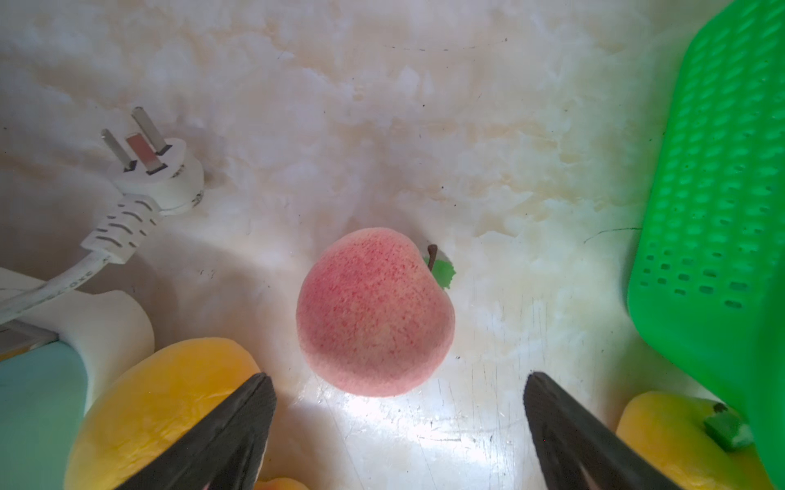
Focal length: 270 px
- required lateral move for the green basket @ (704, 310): Right.
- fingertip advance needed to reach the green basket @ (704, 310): 3.1 centimetres.
